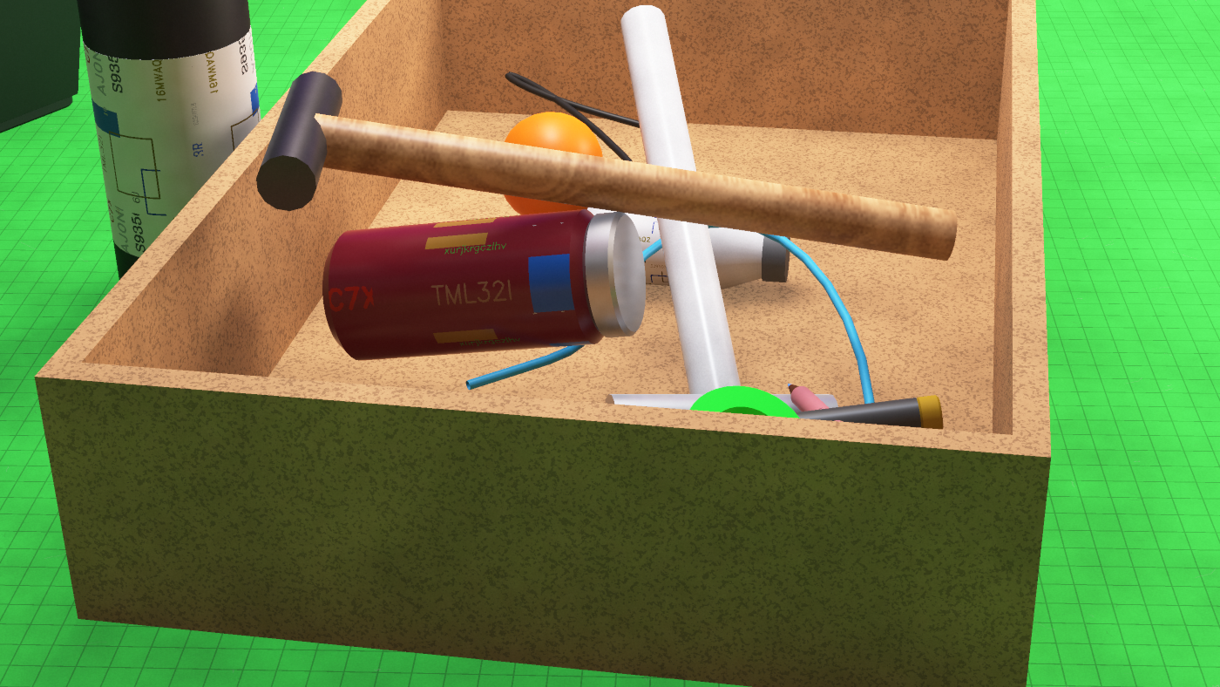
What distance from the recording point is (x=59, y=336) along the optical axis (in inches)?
42.04

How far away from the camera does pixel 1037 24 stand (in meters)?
1.487

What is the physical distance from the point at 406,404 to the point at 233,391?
7.1 centimetres

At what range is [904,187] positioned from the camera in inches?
47.94

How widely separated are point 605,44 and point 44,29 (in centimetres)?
37.7

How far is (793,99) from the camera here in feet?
4.248

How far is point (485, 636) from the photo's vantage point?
2.645 feet

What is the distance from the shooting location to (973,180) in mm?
1227

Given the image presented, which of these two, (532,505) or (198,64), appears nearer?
(532,505)

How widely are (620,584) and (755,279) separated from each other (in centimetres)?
34.3

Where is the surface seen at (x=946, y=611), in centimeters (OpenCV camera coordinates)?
(13.1, 10.4, 75.9)

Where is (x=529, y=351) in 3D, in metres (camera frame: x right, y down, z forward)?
(-0.043, 0.004, 1.039)

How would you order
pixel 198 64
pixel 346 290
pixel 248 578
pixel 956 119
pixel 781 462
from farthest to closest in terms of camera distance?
1. pixel 956 119
2. pixel 198 64
3. pixel 346 290
4. pixel 248 578
5. pixel 781 462

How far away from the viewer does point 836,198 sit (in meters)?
0.934

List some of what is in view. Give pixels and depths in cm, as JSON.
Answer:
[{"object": "hammer", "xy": [576, 180], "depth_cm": 92.0}]

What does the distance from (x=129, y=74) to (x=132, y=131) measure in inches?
1.26

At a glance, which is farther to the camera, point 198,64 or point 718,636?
point 198,64

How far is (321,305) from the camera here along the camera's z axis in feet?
3.574
